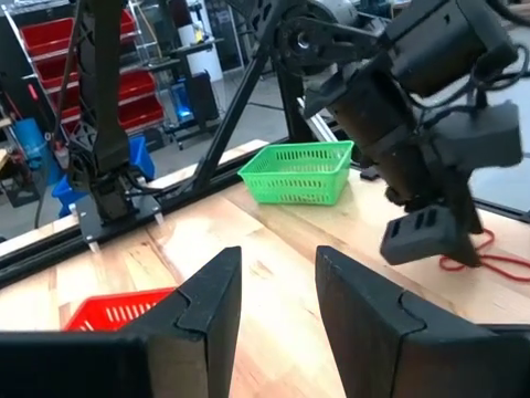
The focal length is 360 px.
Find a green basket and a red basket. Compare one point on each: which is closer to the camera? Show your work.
Green basket: pixel (295, 175), depth ≈ 49.4 cm
Red basket: pixel (106, 313), depth ≈ 33.7 cm
Depths: 33.7 < 49.4
Closer to the camera: red basket
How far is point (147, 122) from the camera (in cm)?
353.8
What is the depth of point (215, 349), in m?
0.07
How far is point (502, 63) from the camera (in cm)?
23.4
